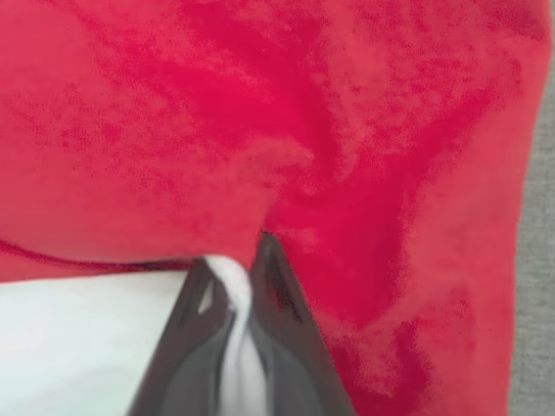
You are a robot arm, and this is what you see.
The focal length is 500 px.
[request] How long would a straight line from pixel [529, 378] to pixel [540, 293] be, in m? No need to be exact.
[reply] 0.02 m.
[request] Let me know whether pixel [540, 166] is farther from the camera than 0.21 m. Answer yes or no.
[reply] No.
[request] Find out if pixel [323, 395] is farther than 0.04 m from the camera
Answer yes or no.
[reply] Yes.
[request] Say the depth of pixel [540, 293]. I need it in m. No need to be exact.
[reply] 0.13 m.
